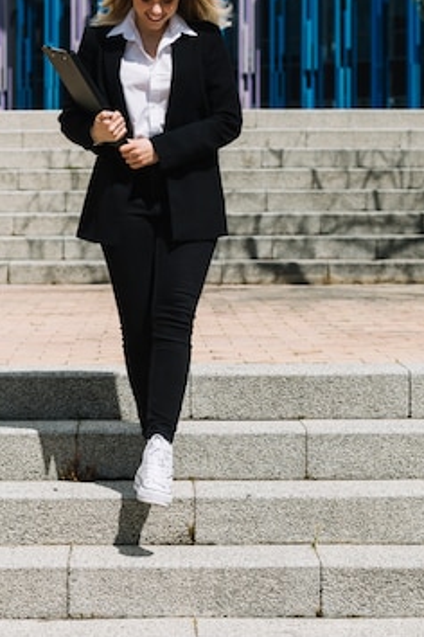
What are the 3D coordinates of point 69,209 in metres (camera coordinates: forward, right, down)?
(14.25, -1.20, -0.91)

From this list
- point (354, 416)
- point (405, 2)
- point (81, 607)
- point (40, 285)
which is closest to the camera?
point (81, 607)

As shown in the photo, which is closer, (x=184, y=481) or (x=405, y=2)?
(x=184, y=481)

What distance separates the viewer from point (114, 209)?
5915mm

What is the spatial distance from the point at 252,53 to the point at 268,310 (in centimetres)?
2276

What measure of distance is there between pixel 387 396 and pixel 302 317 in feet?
11.0

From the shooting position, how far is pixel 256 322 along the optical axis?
384 inches

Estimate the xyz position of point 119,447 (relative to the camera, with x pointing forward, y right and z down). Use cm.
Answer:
(643, -35, 49)

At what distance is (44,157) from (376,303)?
4.77m

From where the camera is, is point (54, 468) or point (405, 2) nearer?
point (54, 468)

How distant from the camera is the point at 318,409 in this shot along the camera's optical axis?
6.81 meters

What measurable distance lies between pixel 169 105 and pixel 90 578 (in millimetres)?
1650

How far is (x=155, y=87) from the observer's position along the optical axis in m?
5.91

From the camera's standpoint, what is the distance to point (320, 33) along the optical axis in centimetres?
3202

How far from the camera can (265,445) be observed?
21.2 feet

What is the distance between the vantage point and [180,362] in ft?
19.2

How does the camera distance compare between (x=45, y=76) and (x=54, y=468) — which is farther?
(x=45, y=76)

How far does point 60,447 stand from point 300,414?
102 cm

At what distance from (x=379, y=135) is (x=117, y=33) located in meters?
9.56

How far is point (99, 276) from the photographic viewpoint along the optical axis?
13.0 meters

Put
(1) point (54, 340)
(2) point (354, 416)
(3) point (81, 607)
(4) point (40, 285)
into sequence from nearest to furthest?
(3) point (81, 607) < (2) point (354, 416) < (1) point (54, 340) < (4) point (40, 285)

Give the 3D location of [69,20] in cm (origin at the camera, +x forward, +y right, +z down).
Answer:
(3599, -303, -632)

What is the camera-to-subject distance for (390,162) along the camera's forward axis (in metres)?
14.8
